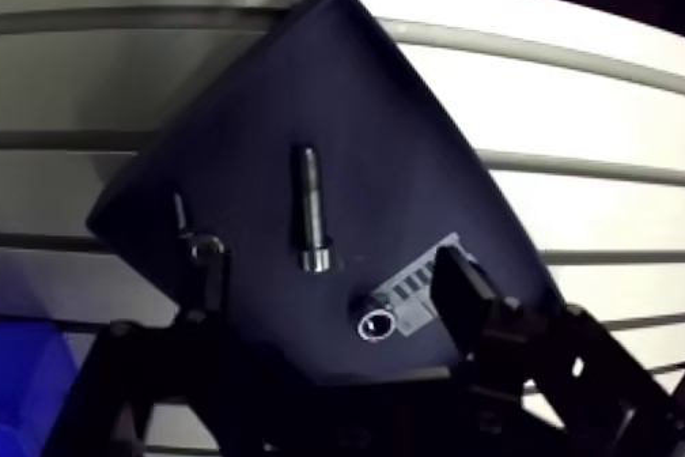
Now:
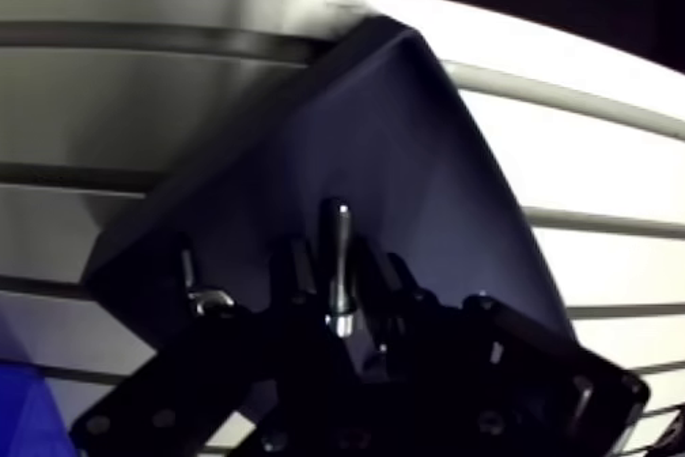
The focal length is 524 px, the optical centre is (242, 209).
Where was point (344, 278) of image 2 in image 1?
[318, 215]
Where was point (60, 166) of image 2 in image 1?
[68, 133]
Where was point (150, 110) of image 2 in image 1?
[140, 79]
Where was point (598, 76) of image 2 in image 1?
[544, 26]
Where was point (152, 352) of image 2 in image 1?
[157, 301]
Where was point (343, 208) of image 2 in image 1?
[308, 151]
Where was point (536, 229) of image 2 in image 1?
[502, 173]
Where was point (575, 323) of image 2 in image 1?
[553, 269]
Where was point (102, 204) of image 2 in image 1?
[105, 163]
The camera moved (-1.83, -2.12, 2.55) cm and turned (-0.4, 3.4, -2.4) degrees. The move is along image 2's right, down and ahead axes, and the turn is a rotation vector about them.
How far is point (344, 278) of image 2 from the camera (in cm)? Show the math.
Match in image 1: (318, 215)
Lens distortion: small
With the camera's turn undone = (318, 215) rotated by (0.4, -3.4, 2.4) degrees = (286, 214)
Parallax in y = 214 - 278 = -64 px
Pixels from centre = 214 - 209 = 5 px
Depth = (focal length × move down - pixels from centre × move ahead) / parallax = (524 × (-2.12) - 5 × 2.55) / (-64) = (-1110.88 - 12.75) / (-64) = -1123.63 / (-64) = 17.6 cm
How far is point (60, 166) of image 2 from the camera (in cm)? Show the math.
Match in image 1: (68, 133)
Lens distortion: too large to triangulate
Depth by eye ≈ 17.6 cm
